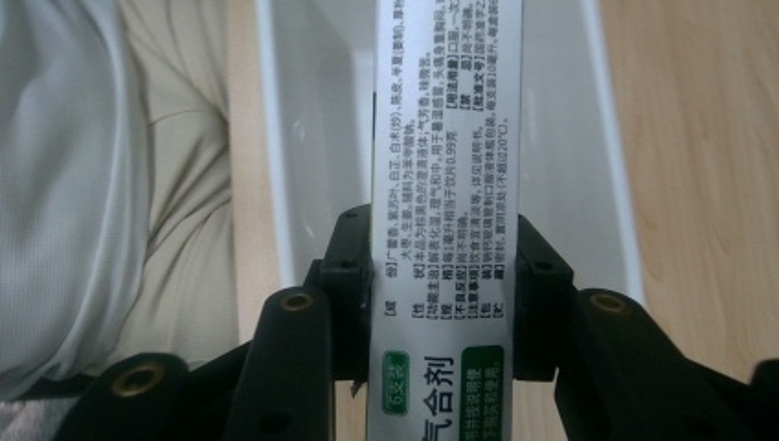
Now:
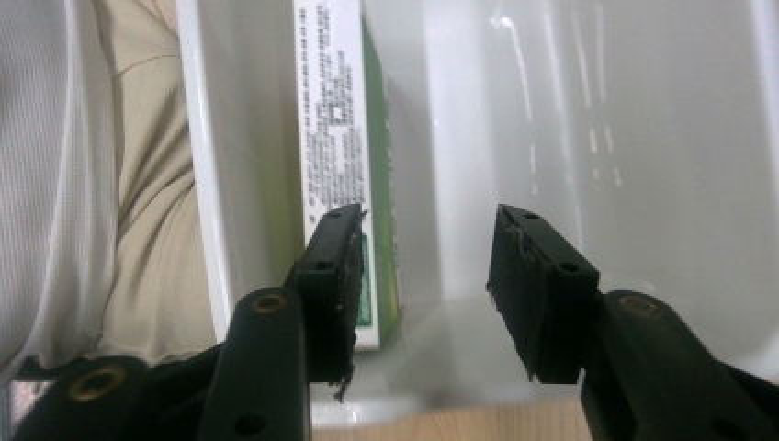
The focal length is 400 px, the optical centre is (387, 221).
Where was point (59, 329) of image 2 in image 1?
[85, 340]
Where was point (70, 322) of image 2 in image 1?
[94, 334]
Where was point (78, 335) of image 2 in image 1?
[97, 346]
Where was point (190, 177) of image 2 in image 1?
[209, 208]
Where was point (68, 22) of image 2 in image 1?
[118, 82]
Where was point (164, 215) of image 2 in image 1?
[185, 242]
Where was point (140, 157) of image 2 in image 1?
[169, 192]
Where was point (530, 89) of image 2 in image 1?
hidden
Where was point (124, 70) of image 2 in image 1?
[157, 120]
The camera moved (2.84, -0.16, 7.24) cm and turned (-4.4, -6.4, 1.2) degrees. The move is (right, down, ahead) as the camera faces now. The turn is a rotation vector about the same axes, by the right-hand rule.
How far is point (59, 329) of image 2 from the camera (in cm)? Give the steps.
In image 1: (85, 340)
Lens distortion: small
With the camera's turn undone = (85, 340) rotated by (4.4, 6.4, -1.2) degrees = (157, 305)
Parallax in x = 157 - 59 = 98 px
Pixels from centre = 157 - 387 = -230 px
Depth = (focal length * move right - pixels from centre * move ahead) / parallax = (400 * 2.84 - (-230) * 7.24) / 98 = (1136 - (-1665.2)) / 98 = 2801.2 / 98 = 28.6 cm
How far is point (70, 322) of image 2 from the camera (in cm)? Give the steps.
In image 1: (94, 334)
Lens distortion: small
With the camera's turn undone = (94, 334) rotated by (4.4, 6.4, -1.2) degrees = (164, 300)
Parallax in x = 164 - 70 = 94 px
Pixels from centre = 164 - 387 = -223 px
Depth = (focal length * move right - pixels from centre * move ahead) / parallax = (400 * 2.84 - (-223) * 7.24) / 94 = (1136 - (-1614.52)) / 94 = 2750.52 / 94 = 29.3 cm
